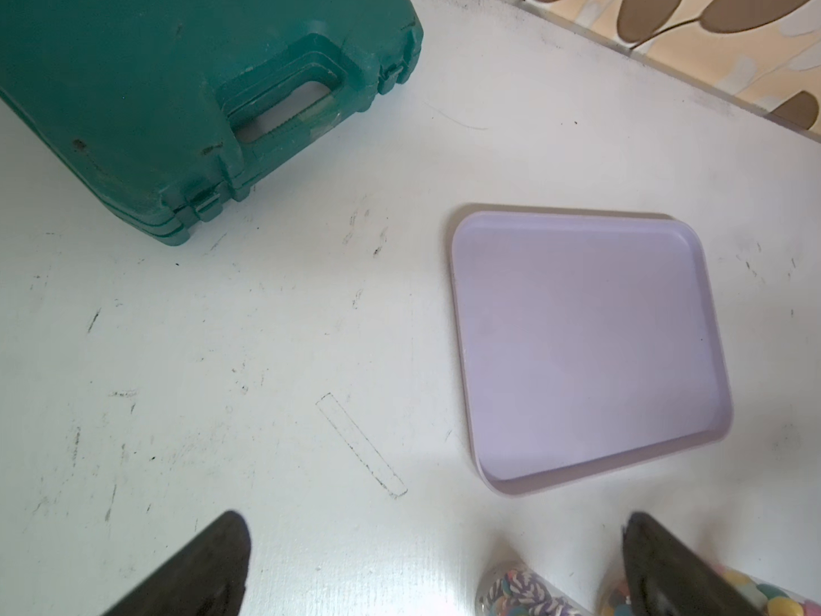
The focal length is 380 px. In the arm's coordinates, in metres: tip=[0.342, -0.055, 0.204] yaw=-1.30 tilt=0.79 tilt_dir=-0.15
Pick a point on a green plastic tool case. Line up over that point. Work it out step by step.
Green plastic tool case: pixel (132, 70)
Going straight down, the gripper lands at: (335, 457)
Gap right in the picture ~ -0.130 m
Gap up in the picture ~ 0.199 m
Picture right, in the arm's axes = (cos(yaw), sin(yaw)) = (cos(-1.30), sin(-1.30)) = (0.267, -0.964)
Picture up, in the arm's axes = (-sin(yaw), cos(yaw)) = (0.964, 0.267)
Move = gap right * picture right + gap up * picture up = -0.130 * (0.267, -0.964) + 0.199 * (0.964, 0.267) = (0.157, 0.178) m
Goal = tip + move = (0.342, -0.055) + (0.157, 0.178) = (0.499, 0.123) m
Distance to move = sqrt(0.157**2 + 0.178**2) = 0.237 m
Lined up already (within 0.02 m)? 0.237 >= 0.02, so no
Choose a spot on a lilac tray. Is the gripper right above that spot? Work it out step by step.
Lilac tray: pixel (594, 375)
Going straight down, the gripper lands at: (335, 457)
Gap right in the picture ~ 0.229 m
Gap up in the picture ~ 0.061 m
Picture right, in the arm's axes = (cos(yaw), sin(yaw)) = (cos(-1.30), sin(-1.30)) = (0.267, -0.964)
Picture up, in the arm's axes = (-sin(yaw), cos(yaw)) = (0.964, 0.267)
Move = gap right * picture right + gap up * picture up = 0.229 * (0.267, -0.964) + 0.061 * (0.964, 0.267) = (0.120, -0.204) m
Goal = tip + move = (0.342, -0.055) + (0.120, -0.204) = (0.462, -0.259) m
Distance to move = sqrt(0.120**2 + (-0.204)**2) = 0.237 m
Lined up (within 0.02 m)? 0.237 >= 0.02, so no
